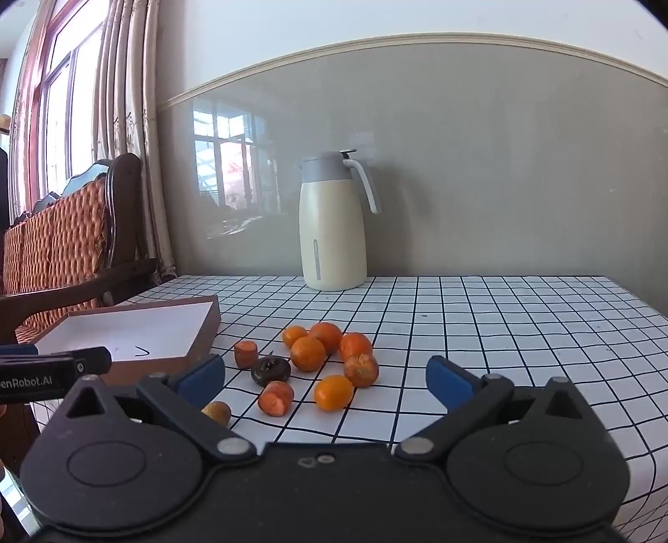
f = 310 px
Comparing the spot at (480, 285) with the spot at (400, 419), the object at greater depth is the spot at (480, 285).
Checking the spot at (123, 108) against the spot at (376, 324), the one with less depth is the spot at (376, 324).
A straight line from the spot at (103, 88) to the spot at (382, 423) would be 49.1 inches long.
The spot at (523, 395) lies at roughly 3.0 inches from the camera.
